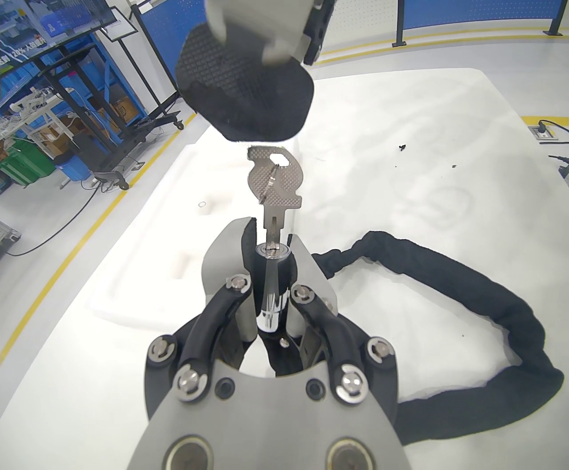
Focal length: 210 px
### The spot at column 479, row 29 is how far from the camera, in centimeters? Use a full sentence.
The spot at column 479, row 29 lies at roughly 185.2 centimeters from the camera.

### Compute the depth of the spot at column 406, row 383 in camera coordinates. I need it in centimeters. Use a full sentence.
In camera coordinates, the spot at column 406, row 383 has a depth of 15.1 centimeters.

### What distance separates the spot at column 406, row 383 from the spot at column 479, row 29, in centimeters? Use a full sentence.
From the spot at column 406, row 383 to the spot at column 479, row 29 it is 349.4 centimeters.

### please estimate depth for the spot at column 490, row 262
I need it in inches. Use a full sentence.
The camera is separated from the spot at column 490, row 262 by 7.4 inches.

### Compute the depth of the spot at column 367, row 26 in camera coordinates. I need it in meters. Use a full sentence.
The z-distance from the camera to the spot at column 367, row 26 is 2.152 meters.

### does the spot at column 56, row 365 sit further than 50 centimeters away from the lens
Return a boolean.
False

